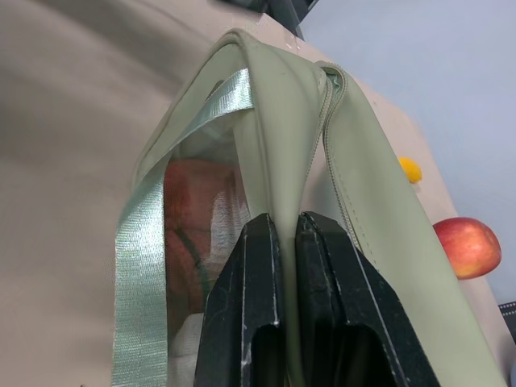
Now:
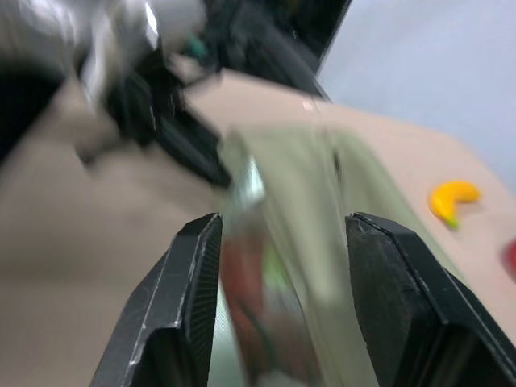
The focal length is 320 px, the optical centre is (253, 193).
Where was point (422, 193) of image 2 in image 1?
hidden
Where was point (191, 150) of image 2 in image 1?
moved
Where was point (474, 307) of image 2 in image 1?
on the gripper
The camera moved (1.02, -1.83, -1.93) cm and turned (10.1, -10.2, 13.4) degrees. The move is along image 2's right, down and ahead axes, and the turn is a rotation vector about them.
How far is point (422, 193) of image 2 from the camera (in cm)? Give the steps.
In image 1: hidden, so can't triangulate
Depth ≈ 47.7 cm
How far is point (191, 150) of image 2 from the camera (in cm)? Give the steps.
In image 1: it moved, so can't triangulate
Depth ≈ 20.9 cm
